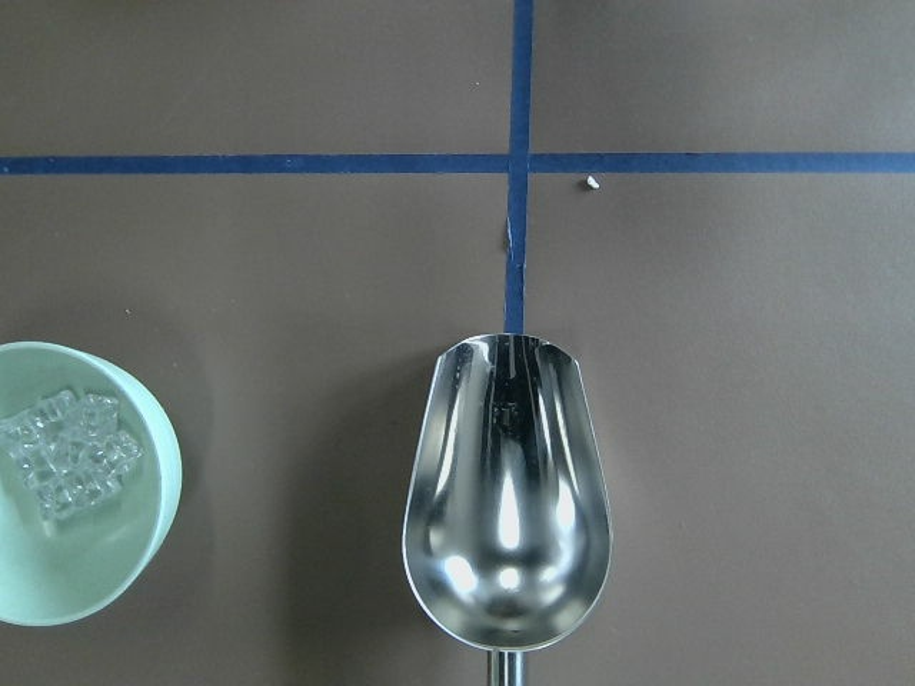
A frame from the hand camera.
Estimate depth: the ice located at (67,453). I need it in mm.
359 mm or so.
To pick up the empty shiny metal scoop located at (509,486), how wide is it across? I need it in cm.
Somewhere near 9.5 cm.
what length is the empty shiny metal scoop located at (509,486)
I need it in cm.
Probably 14.9 cm.
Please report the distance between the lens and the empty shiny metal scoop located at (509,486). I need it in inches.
Depth: 12.7 in.
